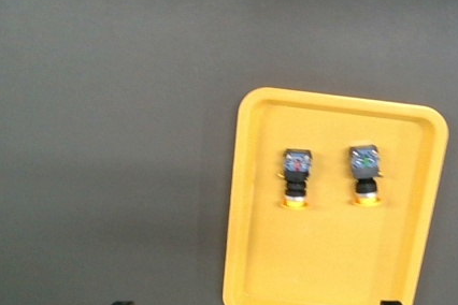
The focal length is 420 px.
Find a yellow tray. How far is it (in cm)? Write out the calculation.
Position in the image: (315, 267)
Edges: (232, 201), (428, 225)
Span in pixels = √((428 - 232)² + (225 - 201)²) = 197 px
True span ≈ 26.6 cm
Distance = focal length · true span / span in pixels = 420 · 26.6 / 197 = 56.7 cm
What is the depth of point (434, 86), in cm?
53.5
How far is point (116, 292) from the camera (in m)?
0.63
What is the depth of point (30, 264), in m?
0.63
